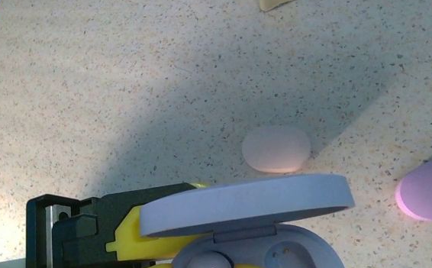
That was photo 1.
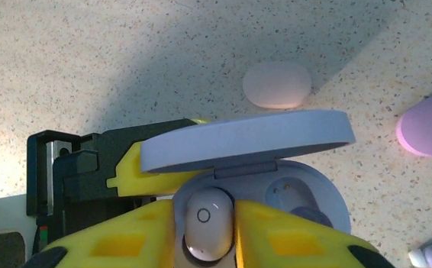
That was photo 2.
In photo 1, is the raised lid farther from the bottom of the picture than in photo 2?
no

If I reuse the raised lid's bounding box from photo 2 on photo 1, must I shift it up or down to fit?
down

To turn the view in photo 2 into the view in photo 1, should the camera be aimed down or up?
up

